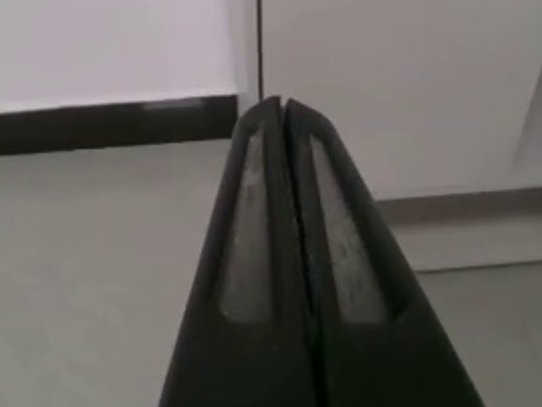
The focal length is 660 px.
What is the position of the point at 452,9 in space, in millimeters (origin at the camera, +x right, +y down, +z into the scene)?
(119, -129, 431)

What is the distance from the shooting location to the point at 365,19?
0.43 m

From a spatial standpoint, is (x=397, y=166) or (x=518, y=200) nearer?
(x=397, y=166)

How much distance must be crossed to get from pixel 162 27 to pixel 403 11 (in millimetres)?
305

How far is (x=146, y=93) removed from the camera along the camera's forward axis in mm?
700

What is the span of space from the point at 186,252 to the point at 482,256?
0.29 metres

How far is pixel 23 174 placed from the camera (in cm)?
71.0

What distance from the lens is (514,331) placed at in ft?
2.02

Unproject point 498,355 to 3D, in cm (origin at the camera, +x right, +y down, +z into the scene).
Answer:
(19.9, 13.3, 60.2)

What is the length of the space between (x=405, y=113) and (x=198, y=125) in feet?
0.99

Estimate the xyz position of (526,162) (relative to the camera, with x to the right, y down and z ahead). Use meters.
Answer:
(0.215, -0.036, 0.568)

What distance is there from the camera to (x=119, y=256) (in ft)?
2.13

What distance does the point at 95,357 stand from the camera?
0.58m

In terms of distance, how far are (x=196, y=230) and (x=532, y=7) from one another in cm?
38.2

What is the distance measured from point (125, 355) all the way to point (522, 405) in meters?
0.34

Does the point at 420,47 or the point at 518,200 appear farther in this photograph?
the point at 518,200

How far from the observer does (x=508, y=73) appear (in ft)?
1.56

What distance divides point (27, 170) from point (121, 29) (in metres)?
0.20

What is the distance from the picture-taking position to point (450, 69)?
468 mm

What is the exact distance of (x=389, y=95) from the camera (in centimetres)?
47.8
